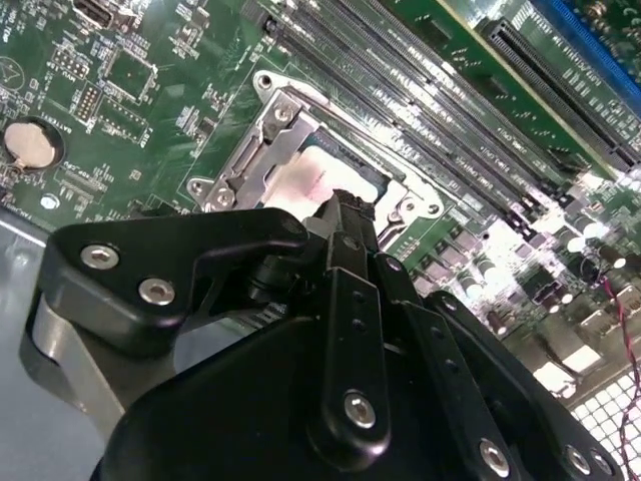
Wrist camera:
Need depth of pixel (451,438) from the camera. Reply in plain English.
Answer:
The z-distance from the camera to pixel (451,438) is 0.067 m.
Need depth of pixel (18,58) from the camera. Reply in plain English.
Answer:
The z-distance from the camera to pixel (18,58) is 0.155 m.
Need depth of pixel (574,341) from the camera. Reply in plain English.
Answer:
The z-distance from the camera to pixel (574,341) is 0.196 m.
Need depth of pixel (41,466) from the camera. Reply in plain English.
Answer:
The z-distance from the camera to pixel (41,466) is 0.254 m.
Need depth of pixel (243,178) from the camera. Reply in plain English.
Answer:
The z-distance from the camera to pixel (243,178) is 0.173 m.
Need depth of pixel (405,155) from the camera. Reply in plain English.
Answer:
The z-distance from the camera to pixel (405,155) is 0.173 m.
